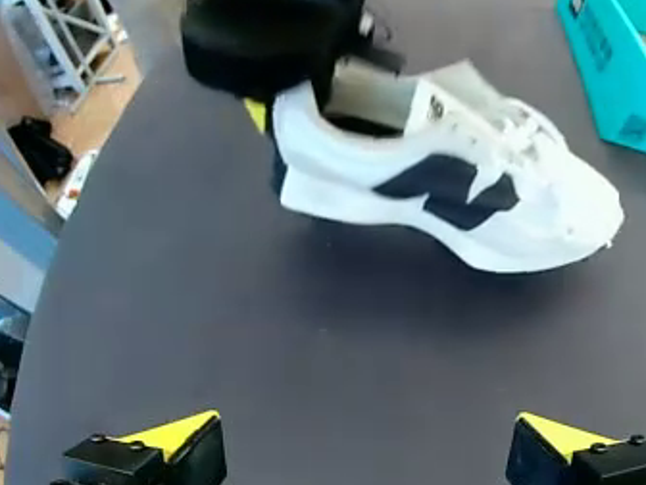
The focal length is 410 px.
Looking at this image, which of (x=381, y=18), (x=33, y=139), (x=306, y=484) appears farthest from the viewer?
(x=33, y=139)

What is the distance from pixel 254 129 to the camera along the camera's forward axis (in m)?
0.462

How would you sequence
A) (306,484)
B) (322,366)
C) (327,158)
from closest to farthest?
1. (327,158)
2. (306,484)
3. (322,366)

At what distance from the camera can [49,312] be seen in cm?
38.0

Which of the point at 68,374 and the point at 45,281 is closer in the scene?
the point at 68,374

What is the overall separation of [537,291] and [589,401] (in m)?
0.117

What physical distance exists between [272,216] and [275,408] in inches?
7.30

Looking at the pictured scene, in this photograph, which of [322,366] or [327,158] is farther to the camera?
[322,366]

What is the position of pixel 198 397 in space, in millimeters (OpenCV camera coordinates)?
(-112, 134, 328)

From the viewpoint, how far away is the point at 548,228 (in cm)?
26.6

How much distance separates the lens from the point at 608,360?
0.301 metres

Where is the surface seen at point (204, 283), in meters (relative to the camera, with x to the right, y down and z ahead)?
(-0.114, 0.038, 0.377)

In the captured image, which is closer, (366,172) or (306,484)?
(366,172)

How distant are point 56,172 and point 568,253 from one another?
1.823 metres

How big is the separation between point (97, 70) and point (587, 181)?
2294 millimetres

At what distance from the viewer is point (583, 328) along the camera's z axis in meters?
0.319

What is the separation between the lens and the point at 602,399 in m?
0.285

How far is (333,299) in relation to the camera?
35.8 cm

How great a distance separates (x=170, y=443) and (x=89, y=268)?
38.5 cm

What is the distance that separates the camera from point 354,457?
29.4cm

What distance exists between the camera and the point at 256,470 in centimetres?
29.6

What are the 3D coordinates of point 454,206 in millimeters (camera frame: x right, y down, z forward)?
(91, -26, 271)

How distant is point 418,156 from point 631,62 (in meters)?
0.337
